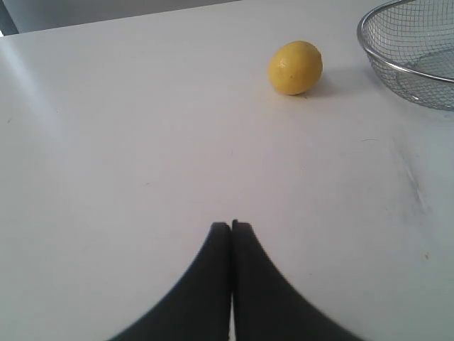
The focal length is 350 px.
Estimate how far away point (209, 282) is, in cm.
8.0
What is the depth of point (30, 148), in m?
0.381
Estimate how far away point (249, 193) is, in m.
0.302
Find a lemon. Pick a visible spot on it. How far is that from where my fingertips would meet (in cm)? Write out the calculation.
Where the fingertips would meet: pixel (230, 248), depth ≈ 12.0 cm
Lemon: pixel (296, 67), depth ≈ 37.3 cm
Ahead = object depth - fingertip depth = 37.3 - 12.0 = 25.3 cm
Right of the fingertips ≈ 7.3 cm
Down from the fingertips ≈ -12.4 cm
Straight-line distance = √(ahead² + right² + down²) = √(25.3² + 7.3² + (-12.4)²) = 29.1 cm
